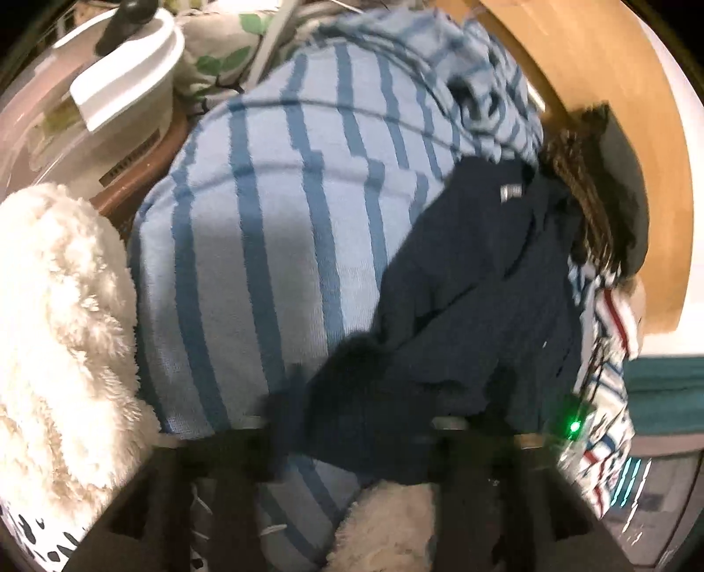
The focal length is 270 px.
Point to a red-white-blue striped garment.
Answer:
(607, 352)

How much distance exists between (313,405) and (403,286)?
0.102 m

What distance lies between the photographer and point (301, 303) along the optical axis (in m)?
0.162

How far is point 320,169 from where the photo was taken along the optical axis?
0.532ft

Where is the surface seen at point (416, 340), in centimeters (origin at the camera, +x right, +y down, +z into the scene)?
(4.7, 2.9, 18.9)

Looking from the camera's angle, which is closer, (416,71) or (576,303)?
(416,71)

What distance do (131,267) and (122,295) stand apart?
0.148 ft

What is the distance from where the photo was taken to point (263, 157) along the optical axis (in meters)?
0.148

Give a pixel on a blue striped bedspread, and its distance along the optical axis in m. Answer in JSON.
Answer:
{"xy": [273, 229], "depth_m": 0.155}

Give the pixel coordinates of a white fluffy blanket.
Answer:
(57,343)

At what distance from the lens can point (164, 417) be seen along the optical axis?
121mm

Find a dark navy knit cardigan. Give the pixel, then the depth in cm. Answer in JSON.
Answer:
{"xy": [475, 317], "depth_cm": 22.7}

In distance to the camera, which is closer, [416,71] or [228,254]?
[228,254]

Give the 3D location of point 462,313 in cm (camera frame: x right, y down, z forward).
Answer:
(9.4, 1.1, 21.5)

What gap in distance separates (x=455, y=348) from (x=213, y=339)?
18.2 cm

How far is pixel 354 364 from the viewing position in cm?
16.9

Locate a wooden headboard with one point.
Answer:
[594,75]

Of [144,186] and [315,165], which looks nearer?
[315,165]

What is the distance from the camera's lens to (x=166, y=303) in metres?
0.130

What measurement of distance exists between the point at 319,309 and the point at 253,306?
4.1cm

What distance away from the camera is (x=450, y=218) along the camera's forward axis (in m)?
0.208

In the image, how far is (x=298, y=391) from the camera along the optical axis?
158 millimetres

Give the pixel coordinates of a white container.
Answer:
(127, 79)
